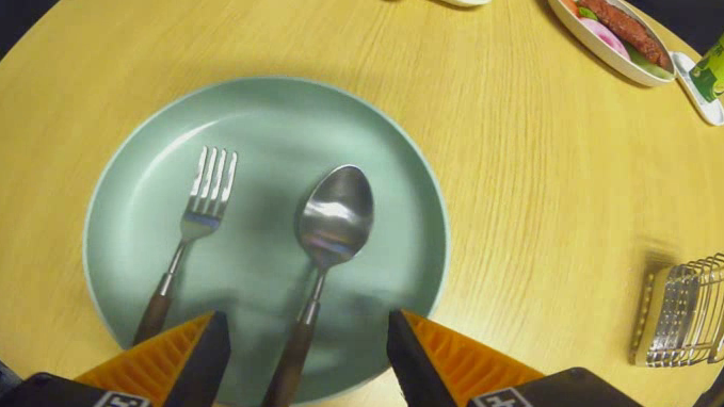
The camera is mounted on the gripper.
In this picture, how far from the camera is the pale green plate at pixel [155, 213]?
It's 18.6 cm away.
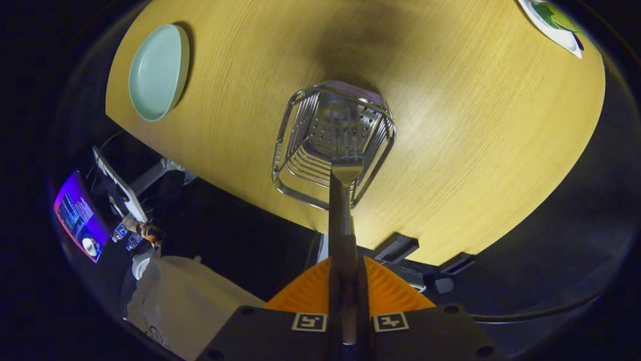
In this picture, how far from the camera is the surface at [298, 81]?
It's 20.2 cm away.
